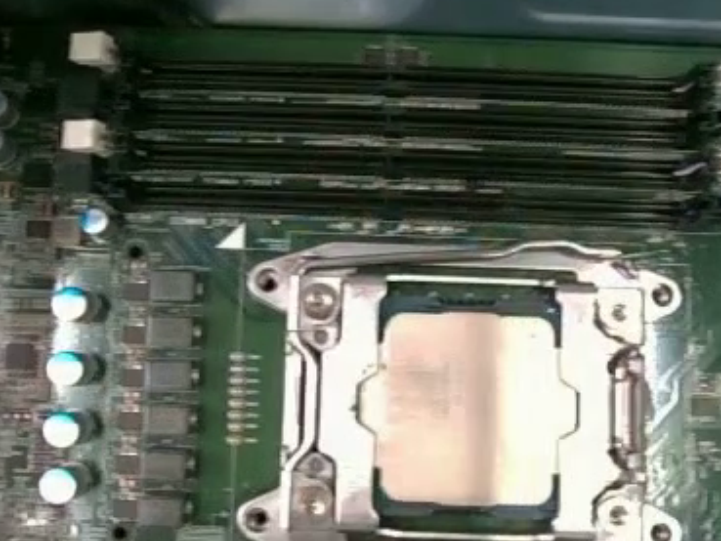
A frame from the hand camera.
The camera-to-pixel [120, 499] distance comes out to 17.7 cm.
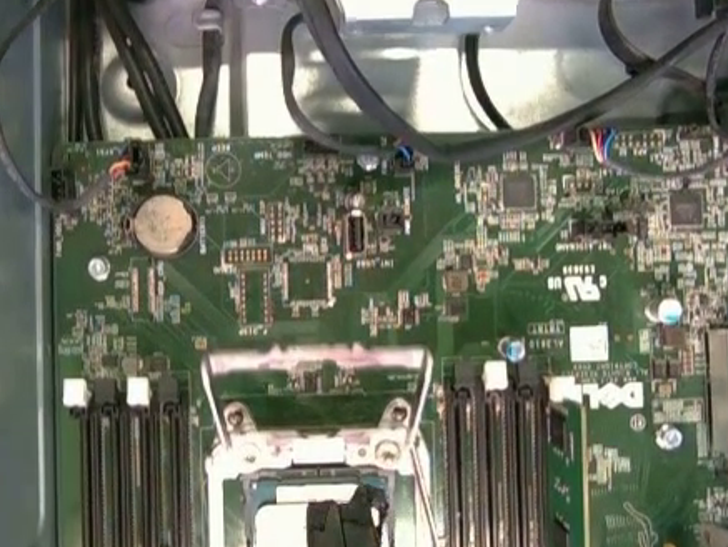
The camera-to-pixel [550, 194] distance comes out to 23.6 cm.
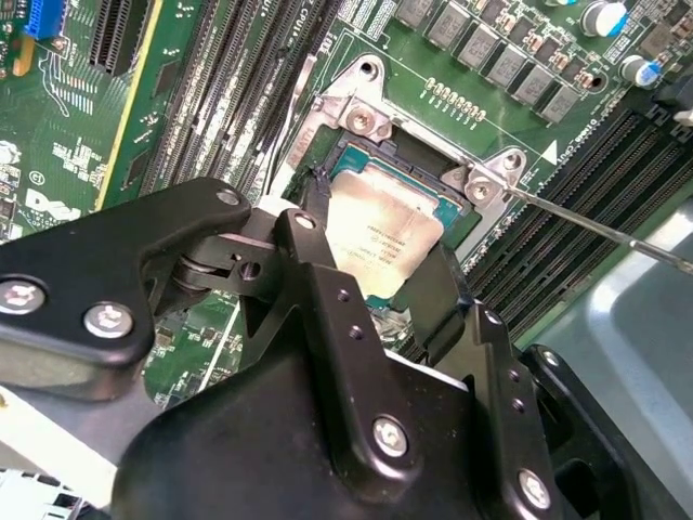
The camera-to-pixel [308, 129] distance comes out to 13.7 cm.
